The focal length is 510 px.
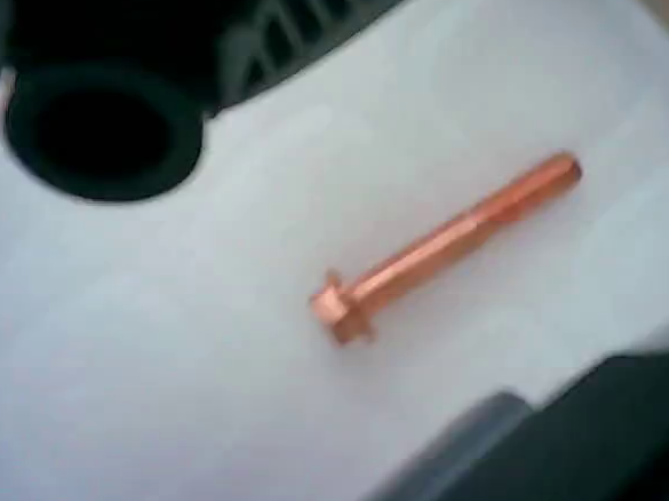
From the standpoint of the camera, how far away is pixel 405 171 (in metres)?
0.298

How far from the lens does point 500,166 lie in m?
0.306

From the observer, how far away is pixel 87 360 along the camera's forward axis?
0.877 ft

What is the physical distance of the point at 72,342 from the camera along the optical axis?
0.267m

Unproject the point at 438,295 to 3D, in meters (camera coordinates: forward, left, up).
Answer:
(0.295, -0.060, -0.026)

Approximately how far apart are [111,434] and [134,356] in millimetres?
40

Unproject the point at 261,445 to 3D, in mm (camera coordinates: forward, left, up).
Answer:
(276, 39, -104)

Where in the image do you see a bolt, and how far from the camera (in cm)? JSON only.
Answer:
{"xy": [445, 246], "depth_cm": 29.3}

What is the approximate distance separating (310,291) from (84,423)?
13.2 cm

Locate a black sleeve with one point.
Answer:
(103, 125)

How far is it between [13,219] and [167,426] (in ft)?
0.429

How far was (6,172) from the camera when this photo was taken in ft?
0.884

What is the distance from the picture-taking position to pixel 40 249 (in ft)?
0.880

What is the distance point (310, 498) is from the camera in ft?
0.905

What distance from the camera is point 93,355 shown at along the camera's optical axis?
0.879 ft

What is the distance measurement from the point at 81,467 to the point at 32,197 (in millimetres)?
138
